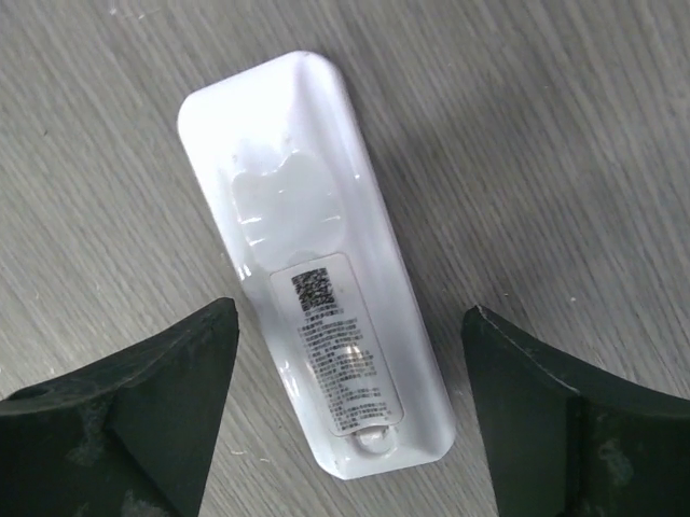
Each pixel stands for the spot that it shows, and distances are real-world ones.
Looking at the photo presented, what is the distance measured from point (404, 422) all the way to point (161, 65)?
13.5 cm

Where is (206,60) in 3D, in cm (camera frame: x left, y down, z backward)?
(4.2, -6.1, -14.4)

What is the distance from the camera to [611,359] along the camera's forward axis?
15.0cm

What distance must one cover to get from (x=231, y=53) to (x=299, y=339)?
3.51 inches

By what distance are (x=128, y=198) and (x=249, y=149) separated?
56 millimetres

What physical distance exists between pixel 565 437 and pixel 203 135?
0.115m

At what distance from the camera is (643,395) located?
0.075 metres

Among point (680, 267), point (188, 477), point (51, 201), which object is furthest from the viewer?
point (51, 201)

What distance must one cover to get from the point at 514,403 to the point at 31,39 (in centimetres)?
17.7

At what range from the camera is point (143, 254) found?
164mm

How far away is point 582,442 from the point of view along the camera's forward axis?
70 mm

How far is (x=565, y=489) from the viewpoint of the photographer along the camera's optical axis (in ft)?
0.247

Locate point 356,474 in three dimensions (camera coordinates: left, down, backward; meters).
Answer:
(-0.004, 0.071, -0.153)

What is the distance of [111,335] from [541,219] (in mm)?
156

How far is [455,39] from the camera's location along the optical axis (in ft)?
0.433

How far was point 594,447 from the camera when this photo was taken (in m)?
0.066

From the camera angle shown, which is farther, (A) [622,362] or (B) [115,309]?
(B) [115,309]

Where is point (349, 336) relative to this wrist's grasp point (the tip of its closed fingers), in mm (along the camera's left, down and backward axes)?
(0, 6, 11)

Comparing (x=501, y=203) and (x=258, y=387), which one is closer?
(x=501, y=203)

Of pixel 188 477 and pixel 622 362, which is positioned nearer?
pixel 188 477

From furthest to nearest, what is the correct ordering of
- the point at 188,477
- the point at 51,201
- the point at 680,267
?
the point at 51,201 → the point at 680,267 → the point at 188,477

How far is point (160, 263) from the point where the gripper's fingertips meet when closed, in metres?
0.069

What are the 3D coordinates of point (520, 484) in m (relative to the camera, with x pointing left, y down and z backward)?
(-0.037, 0.048, -0.096)

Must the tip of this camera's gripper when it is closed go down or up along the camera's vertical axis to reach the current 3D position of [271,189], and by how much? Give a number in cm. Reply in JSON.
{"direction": "up", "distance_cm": 3.7}

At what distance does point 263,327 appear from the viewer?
0.475 feet

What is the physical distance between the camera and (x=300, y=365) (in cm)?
14.3

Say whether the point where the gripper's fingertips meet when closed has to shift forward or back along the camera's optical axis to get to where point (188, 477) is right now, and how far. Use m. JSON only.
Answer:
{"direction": "back", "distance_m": 0.042}
